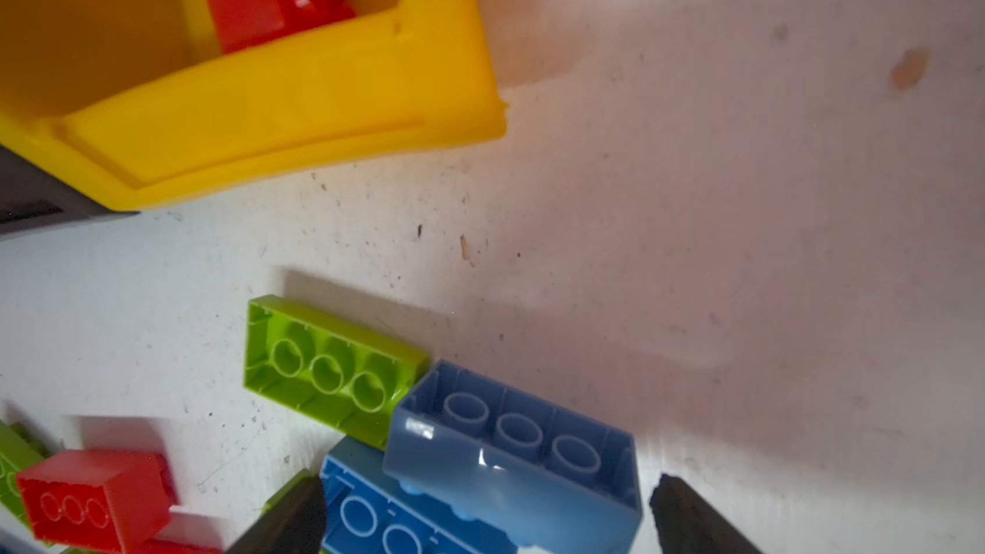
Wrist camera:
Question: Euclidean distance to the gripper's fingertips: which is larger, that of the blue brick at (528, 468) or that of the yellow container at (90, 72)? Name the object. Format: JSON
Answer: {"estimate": "yellow container"}

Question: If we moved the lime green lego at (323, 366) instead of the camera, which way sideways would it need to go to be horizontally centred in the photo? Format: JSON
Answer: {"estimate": "right"}

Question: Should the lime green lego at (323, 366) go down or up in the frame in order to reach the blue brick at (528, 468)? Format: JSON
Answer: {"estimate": "down"}

